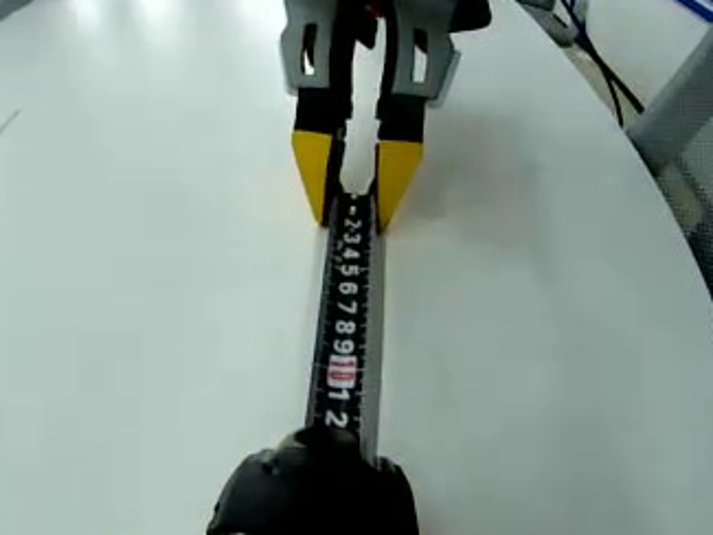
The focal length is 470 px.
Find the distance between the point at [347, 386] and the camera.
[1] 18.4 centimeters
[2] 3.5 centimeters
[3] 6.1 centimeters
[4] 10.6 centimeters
1
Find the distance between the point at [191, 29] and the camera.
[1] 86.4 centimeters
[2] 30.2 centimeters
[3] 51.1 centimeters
3
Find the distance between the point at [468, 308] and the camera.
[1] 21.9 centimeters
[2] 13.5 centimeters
1
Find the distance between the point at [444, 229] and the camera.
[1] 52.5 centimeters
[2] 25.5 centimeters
2
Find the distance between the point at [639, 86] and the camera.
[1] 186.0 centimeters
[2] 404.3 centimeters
1
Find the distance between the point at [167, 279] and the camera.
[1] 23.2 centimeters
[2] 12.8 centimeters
1
